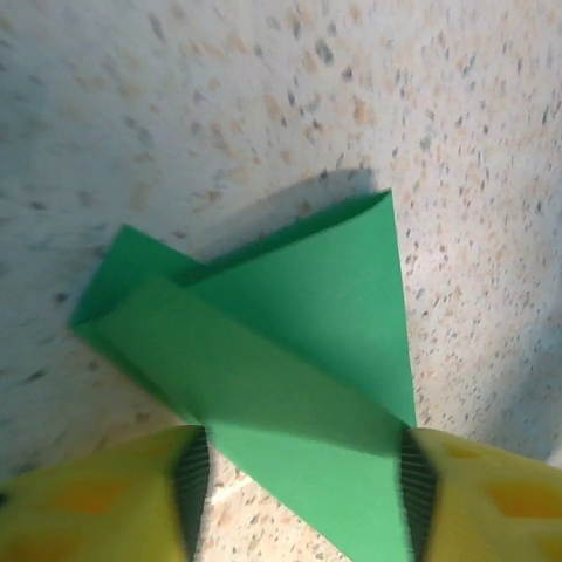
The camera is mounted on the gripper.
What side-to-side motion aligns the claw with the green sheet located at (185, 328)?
Roughly 0.8 inches left.
